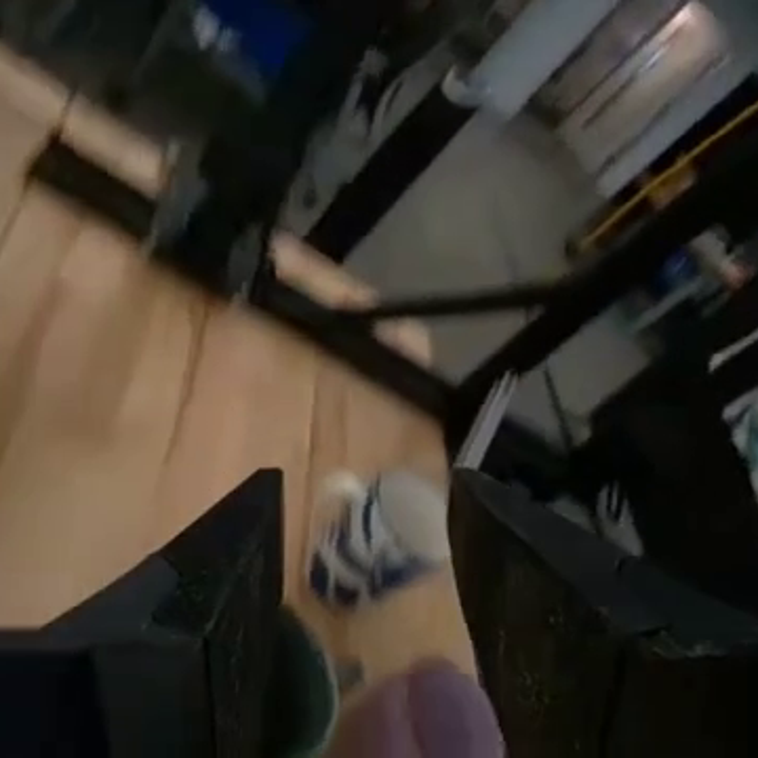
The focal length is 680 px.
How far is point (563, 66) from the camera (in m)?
5.478
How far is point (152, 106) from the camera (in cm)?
268.3
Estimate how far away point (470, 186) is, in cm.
480.7
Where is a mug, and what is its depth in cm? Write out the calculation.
Position in the image: (382, 546)
Edges: (375, 479), (380, 597)
Apparent size = sqrt((380 - 375)**2 + (597 - 479)**2) = 118 px
Real size ~ 9.3 cm
Depth = focal length * real size / apparent size = 680 * 9.3 / 118 = 53.6 cm
